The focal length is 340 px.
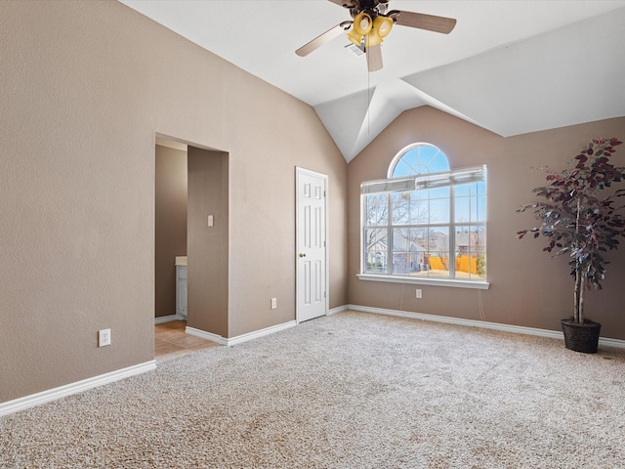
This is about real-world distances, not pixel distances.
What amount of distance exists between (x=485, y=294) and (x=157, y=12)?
4.51 meters

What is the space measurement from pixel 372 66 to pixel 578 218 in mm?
2431

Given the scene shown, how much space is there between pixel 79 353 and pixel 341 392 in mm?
1920

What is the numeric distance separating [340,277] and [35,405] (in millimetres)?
3802

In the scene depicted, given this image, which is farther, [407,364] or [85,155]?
[407,364]

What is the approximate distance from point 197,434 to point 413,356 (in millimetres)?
2062

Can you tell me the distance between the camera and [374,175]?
203 inches

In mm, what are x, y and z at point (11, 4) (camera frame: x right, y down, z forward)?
(-1937, -1479, 2207)

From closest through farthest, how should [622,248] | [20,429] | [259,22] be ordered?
[20,429] < [259,22] < [622,248]

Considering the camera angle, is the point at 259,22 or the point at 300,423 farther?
the point at 259,22

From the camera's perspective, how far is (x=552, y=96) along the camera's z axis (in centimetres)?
355

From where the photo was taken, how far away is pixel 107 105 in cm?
268

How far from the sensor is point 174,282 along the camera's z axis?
486 centimetres

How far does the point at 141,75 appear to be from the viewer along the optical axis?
114 inches

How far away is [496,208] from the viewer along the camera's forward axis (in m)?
4.18

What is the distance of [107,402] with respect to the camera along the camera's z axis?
232 cm

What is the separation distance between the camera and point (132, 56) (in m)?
2.83

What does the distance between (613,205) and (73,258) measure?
197 inches

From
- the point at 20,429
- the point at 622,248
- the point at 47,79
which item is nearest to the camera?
the point at 20,429

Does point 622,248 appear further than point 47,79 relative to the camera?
Yes

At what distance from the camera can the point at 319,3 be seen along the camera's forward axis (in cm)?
269

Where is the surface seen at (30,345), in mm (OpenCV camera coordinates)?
(-1860, 732, 2266)

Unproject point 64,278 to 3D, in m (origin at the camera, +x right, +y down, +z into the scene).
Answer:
(-1.76, 0.32, 2.43)
